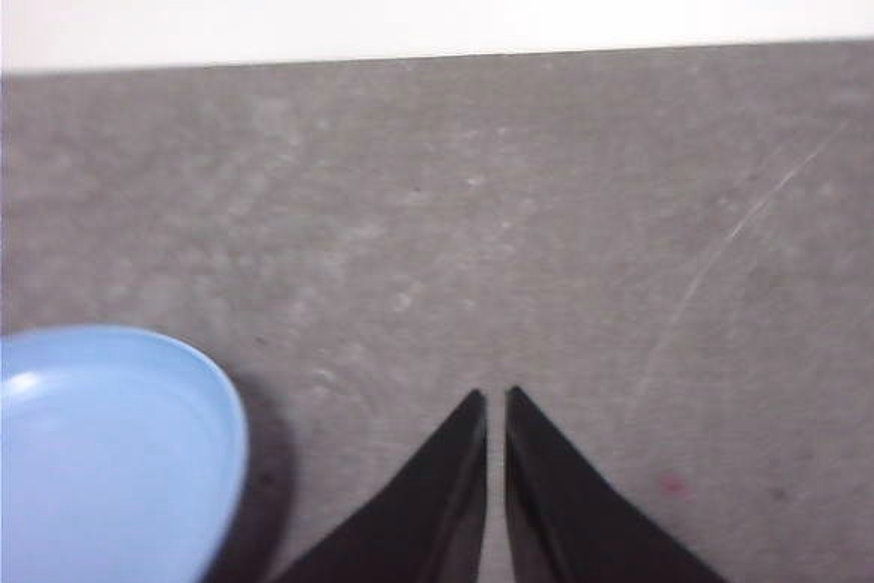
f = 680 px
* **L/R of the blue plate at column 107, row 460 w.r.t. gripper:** Left
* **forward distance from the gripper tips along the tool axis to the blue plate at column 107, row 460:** 0.13 metres
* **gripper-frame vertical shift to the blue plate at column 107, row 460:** Down: 0.11 metres
